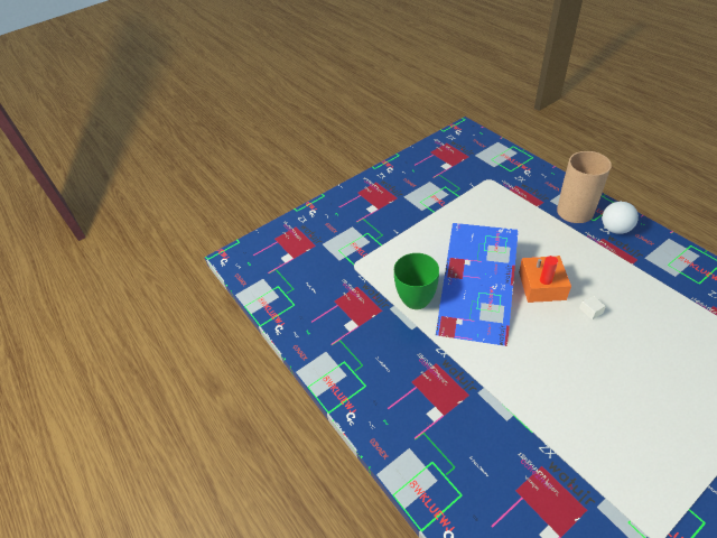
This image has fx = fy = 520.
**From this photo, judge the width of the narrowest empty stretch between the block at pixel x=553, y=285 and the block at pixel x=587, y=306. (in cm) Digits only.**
2.3

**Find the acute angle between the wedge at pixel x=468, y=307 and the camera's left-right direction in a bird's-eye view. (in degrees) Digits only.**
76

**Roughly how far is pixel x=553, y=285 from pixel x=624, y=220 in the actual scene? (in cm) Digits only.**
19.8

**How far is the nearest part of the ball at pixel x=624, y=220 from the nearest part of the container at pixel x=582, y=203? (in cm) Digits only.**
1.6

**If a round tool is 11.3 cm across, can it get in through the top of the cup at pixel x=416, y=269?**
no

